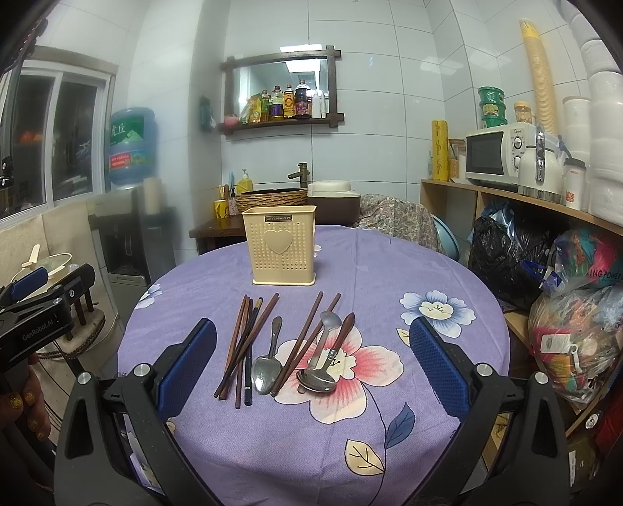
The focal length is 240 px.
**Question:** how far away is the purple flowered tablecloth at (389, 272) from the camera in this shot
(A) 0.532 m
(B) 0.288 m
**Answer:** A

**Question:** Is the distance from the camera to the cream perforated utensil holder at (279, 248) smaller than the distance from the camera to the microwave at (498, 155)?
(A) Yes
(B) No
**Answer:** A

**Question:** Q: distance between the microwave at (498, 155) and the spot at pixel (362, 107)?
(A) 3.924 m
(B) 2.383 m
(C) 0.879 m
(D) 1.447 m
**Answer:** C

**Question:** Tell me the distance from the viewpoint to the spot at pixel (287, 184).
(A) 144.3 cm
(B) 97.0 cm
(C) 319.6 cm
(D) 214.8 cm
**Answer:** A

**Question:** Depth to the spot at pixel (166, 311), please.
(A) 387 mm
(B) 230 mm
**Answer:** A

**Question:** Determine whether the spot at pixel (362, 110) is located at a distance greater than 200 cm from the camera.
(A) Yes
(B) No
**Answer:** B

